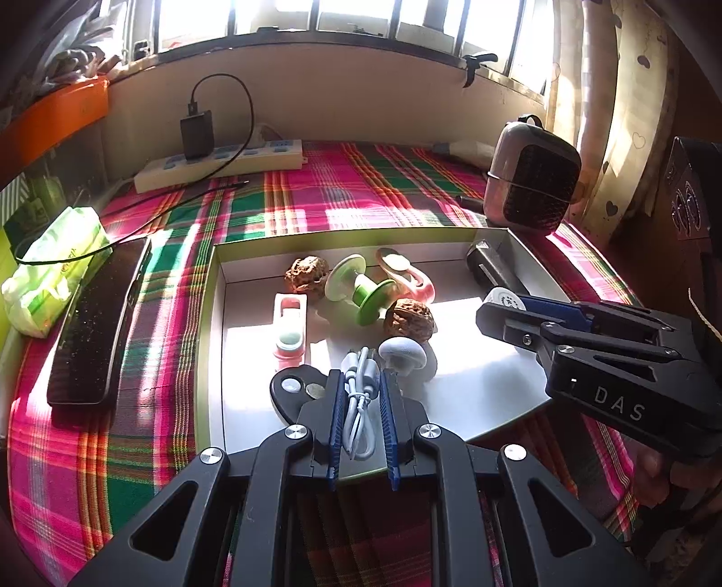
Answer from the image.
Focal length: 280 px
Question: Please estimate how far the shallow white box at 212,316 lies from the jar at 503,298. Use inches.
Answer: Measured point to point, the shallow white box at 212,316 and the jar at 503,298 are 6.7 in apart.

Question: How far does point 238,427 sit from point 252,307? Use inches.
Answer: Point 252,307 and point 238,427 are 3.2 in apart.

Question: In the actual world, point 516,356 is how far from point 184,352? Use inches.
Answer: Between point 516,356 and point 184,352, the distance is 8.7 in.

Question: Calculate the distance from point 409,124 to point 455,454. Use inches.
Answer: From point 409,124 to point 455,454 it is 22.0 in.

Question: Need to know if the shallow white box at 212,316 is further from the camera than point 516,356.
Answer: no

Question: Going by depth from the camera, is point 184,352 the nearer one relative to point 238,427?
Answer: no

Question: For this photo, is point 201,289 or the jar at 503,298 closer to the camera?
Answer: Between point 201,289 and the jar at 503,298, the one that comes first in depth is the jar at 503,298.

Question: Looking at this photo, what's the depth of point 252,307? Use inches.
Answer: The image puts point 252,307 at a depth of 6.8 in.

